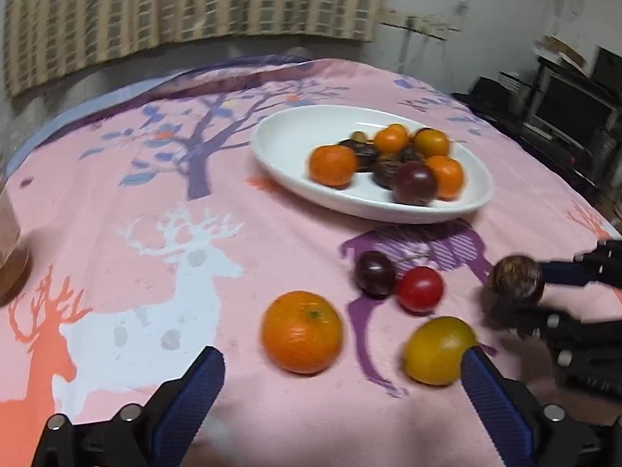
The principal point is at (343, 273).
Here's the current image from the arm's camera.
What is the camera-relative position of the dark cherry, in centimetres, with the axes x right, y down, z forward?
(2.0, 0.4, 18.0)
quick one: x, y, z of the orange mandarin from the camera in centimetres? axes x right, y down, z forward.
(-1.7, 2.9, 13.5)
